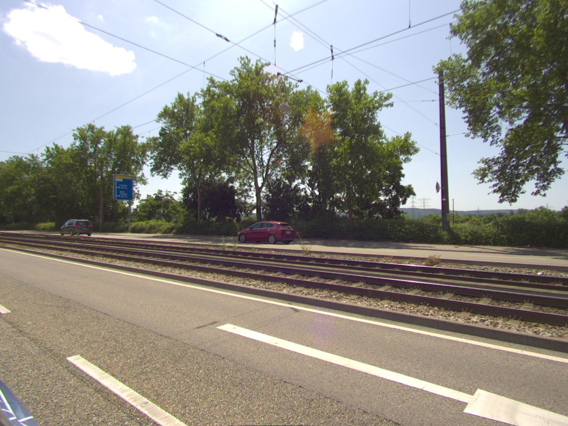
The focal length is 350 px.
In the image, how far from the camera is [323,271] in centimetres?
1014

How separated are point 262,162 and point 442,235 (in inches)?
800

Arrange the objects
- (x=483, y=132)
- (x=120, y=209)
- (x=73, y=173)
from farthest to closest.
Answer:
1. (x=120, y=209)
2. (x=73, y=173)
3. (x=483, y=132)

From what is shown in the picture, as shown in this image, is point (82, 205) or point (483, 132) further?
point (82, 205)

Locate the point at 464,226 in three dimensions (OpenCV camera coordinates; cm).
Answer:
(1165, 86, 2314)

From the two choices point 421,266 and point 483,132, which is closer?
point 421,266

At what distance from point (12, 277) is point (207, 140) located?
70.2 ft

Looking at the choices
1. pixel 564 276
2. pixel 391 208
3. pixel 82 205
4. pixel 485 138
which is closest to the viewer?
pixel 564 276

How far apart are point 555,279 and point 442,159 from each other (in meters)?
16.4

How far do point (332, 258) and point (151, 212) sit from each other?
4978cm

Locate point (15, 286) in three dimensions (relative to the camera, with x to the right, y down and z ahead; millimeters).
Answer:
(-6387, 1700, 8320)

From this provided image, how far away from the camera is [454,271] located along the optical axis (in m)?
10.3

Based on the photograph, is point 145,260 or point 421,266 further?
point 145,260

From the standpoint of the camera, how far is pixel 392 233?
25.4 metres

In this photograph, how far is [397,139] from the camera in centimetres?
2893

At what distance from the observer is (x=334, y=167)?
29277mm

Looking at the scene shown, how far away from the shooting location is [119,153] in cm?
5695

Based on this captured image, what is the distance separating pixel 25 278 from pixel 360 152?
2226 centimetres

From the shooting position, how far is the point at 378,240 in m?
25.8

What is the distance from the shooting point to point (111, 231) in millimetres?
52763

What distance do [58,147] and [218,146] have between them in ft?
123

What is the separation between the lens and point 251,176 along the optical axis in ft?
129

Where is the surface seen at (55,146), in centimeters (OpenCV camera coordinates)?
(-3396, -956, 5212)
